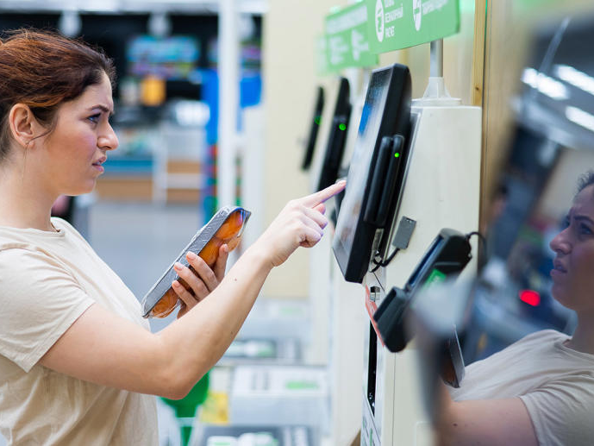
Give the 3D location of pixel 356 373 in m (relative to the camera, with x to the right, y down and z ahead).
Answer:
(0.17, 0.43, 2.22)

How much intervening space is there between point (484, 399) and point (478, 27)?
0.79 meters

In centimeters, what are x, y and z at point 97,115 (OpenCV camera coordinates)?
(-37, -20, 143)

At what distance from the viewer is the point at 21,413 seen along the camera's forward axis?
4.50 ft

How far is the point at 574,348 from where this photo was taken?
3.49 ft

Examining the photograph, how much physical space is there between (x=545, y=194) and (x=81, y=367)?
2.59 feet

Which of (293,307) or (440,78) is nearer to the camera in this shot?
(440,78)

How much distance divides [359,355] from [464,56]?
90 cm

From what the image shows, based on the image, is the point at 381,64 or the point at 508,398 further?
the point at 381,64

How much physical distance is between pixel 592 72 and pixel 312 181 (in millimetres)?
1935

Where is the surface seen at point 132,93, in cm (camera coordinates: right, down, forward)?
(-361, -283, 1686)

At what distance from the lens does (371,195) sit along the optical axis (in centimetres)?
121

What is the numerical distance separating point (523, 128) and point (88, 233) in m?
7.96

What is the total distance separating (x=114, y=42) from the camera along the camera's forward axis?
58.2ft

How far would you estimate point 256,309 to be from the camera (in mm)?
4101

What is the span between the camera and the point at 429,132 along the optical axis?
124 centimetres

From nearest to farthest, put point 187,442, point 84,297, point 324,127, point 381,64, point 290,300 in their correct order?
point 84,297 < point 381,64 < point 187,442 < point 324,127 < point 290,300

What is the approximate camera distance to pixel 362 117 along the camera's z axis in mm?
1530

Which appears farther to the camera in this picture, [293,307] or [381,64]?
[293,307]

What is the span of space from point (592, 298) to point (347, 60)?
1503 millimetres

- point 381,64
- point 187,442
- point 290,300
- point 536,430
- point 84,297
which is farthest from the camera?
point 290,300

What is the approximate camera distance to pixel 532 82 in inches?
52.6

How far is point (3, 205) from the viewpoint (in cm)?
142
